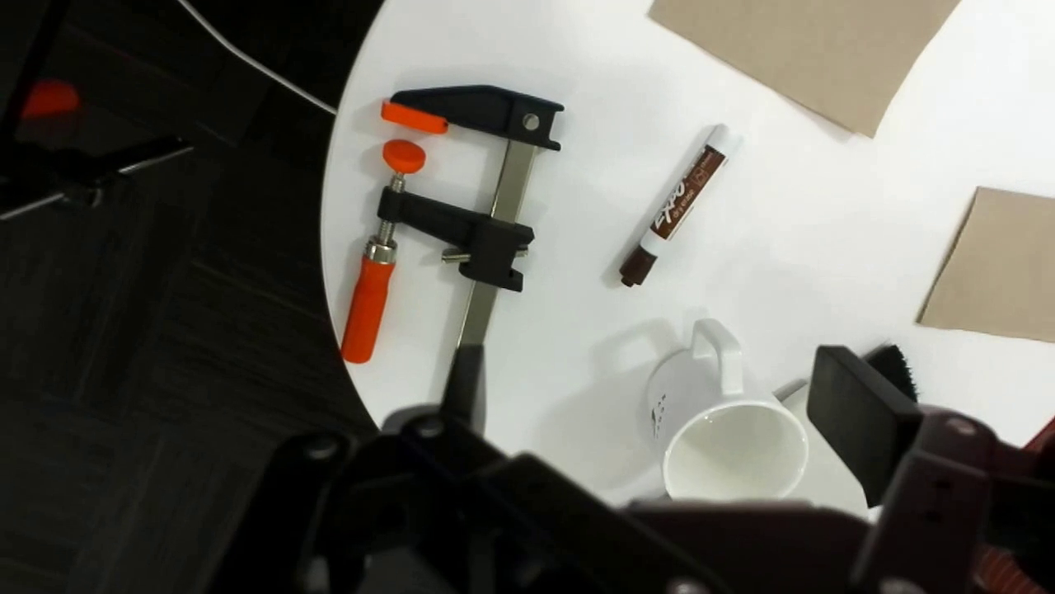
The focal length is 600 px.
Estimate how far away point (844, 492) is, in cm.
49.9
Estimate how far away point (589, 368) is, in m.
0.451
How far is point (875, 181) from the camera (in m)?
0.409
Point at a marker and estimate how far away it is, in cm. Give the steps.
Location: (723, 141)
Edges: (623, 283), (730, 131)
Apparent size = sqrt((730 - 623)^2 + (283 - 131)^2) = 186 px
Physical size: about 11.8 cm
Distance from the camera = focal length * physical size / apparent size = 600 * 11.8 / 186 = 38.1 cm
